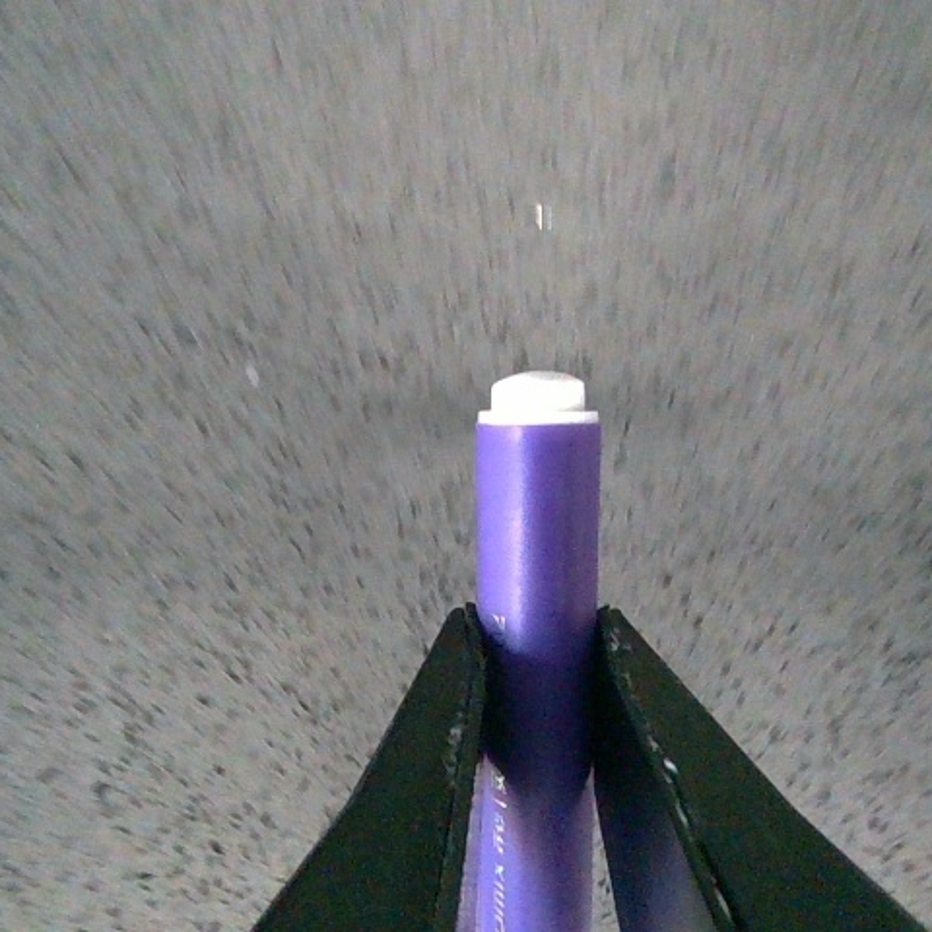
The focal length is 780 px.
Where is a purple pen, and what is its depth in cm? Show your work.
Pixel: (538, 441)
Edges: (490, 651), (591, 653)
Size in the image = √((591 − 490)² + (653 − 651)²) = 101 px
Physical size ≈ 1.2 cm
Depth = focal length × physical size ÷ size in the image = 780 × 1.2 ÷ 101 = 9.3 cm
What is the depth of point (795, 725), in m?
0.159
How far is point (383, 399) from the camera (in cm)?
16.7
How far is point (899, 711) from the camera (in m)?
0.159
